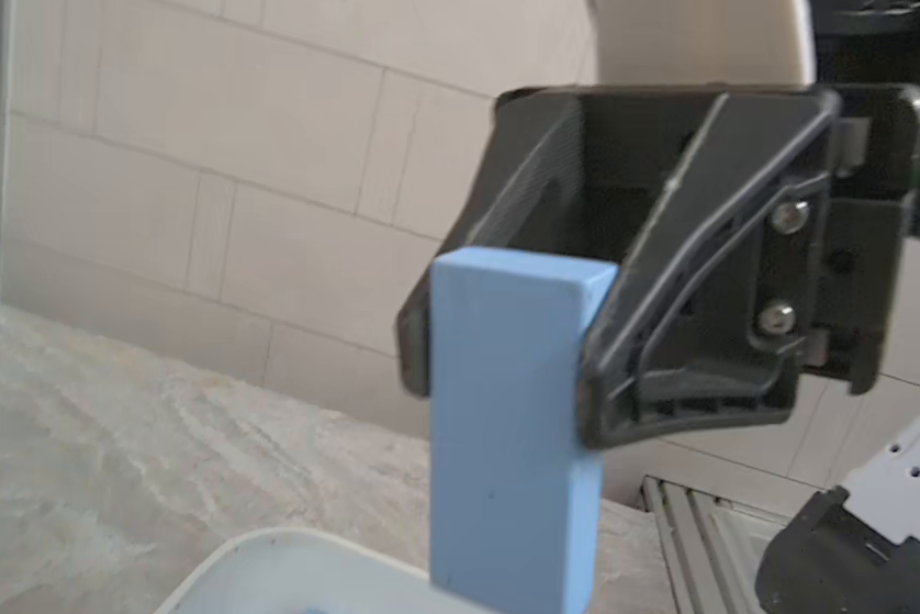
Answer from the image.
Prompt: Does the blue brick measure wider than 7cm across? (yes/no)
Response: no

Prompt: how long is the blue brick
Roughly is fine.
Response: Roughly 6cm at its longest.

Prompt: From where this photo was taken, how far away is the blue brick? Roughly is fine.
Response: 13cm from the camera.

